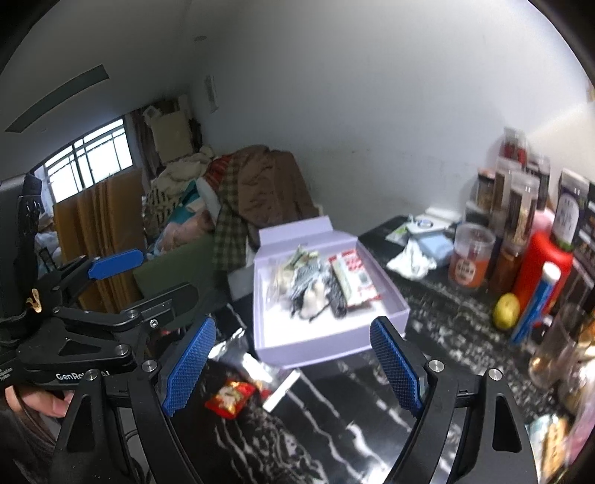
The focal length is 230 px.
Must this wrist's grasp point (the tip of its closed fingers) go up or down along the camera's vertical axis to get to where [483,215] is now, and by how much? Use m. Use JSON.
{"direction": "up", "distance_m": 0.124}

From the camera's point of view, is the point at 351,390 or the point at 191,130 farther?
the point at 191,130

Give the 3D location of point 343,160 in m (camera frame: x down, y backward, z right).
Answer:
(-0.361, -0.814, 0.192)

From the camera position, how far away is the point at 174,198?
1856mm

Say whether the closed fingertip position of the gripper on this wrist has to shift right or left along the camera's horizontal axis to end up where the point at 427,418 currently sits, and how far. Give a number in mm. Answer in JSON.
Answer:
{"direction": "right", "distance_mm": 41}

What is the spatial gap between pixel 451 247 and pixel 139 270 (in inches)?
48.31

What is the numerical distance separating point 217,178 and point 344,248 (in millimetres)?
643

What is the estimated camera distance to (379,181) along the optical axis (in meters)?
0.719

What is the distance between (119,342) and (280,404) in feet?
0.808

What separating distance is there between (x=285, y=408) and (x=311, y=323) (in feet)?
0.501

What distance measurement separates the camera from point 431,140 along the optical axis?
485mm

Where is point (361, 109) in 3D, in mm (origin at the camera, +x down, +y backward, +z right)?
(-480, -627, 225)

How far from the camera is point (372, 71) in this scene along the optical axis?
50.6 cm

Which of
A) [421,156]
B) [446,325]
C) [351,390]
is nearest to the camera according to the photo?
[351,390]

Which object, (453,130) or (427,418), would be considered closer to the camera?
(427,418)

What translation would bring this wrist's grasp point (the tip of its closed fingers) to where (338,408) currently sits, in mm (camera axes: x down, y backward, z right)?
(160, -113, 56)

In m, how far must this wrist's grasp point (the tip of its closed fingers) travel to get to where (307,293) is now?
0.227

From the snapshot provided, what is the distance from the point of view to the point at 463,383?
0.063m

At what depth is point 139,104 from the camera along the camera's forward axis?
6.936 ft

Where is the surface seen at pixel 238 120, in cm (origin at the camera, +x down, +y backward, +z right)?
(-97.9, -143.7, -40.4)

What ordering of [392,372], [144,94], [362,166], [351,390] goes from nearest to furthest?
[392,372], [351,390], [362,166], [144,94]

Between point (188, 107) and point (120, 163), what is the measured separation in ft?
6.150

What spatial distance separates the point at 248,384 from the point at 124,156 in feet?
15.240

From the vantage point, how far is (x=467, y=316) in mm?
306

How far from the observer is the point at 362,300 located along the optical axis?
1.145ft

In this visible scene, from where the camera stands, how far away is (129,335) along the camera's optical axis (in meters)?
0.089
